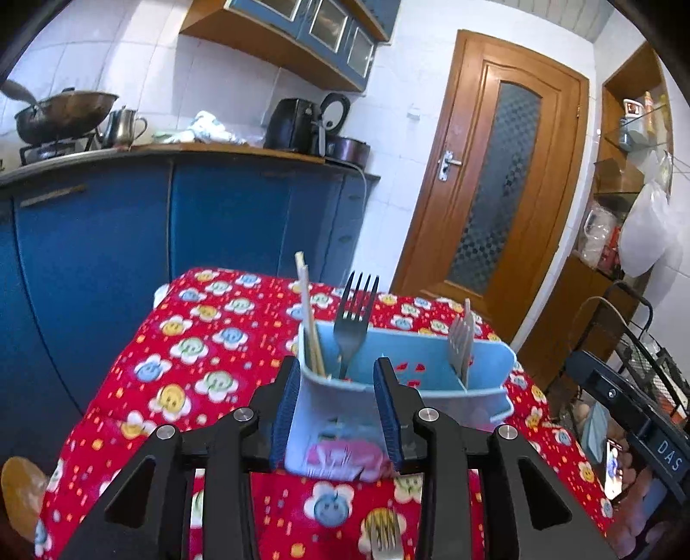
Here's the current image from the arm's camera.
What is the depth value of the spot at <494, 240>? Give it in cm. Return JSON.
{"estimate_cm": 128.0}
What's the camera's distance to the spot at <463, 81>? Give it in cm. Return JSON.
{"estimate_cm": 100.5}
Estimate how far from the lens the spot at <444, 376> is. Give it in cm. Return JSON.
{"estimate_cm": 21.7}
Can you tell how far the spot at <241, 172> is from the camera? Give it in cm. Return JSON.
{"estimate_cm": 63.9}
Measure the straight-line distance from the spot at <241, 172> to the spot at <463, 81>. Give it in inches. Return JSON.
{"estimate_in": 52.9}
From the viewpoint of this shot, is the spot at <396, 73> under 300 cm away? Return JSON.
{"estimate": true}
